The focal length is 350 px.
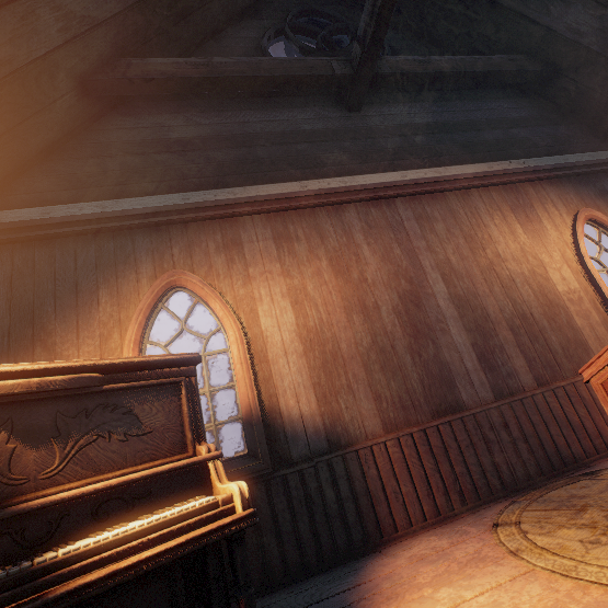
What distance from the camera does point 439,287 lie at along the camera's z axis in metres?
4.43

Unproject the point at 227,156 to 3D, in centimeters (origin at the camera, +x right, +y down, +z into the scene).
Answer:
(-105, -203, 476)

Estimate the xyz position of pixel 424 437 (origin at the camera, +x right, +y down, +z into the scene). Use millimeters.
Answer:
(1252, 1382, 3652)

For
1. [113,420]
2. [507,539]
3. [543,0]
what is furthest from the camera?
[543,0]

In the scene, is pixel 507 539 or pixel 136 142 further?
pixel 136 142

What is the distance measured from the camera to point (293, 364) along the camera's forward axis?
3.77m

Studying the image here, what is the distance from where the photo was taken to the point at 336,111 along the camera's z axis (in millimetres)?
5449

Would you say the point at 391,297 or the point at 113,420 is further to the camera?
the point at 391,297

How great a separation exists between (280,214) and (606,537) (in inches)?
162

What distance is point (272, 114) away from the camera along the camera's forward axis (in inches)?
205

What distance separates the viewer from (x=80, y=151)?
443 cm

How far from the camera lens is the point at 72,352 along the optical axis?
3480 mm

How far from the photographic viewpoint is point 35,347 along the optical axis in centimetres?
344

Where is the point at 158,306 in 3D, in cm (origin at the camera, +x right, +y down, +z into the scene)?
(-157, 2, 379)

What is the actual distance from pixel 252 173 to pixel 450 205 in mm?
2848

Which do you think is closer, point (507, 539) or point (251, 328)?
point (507, 539)

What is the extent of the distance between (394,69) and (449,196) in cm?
209

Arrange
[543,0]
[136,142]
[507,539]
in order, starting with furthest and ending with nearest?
[543,0], [136,142], [507,539]

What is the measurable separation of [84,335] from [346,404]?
276cm

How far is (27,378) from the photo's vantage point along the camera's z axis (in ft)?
6.61

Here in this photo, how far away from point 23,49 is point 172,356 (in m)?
3.57

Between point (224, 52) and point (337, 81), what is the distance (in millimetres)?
2037

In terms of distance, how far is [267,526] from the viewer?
3146 mm
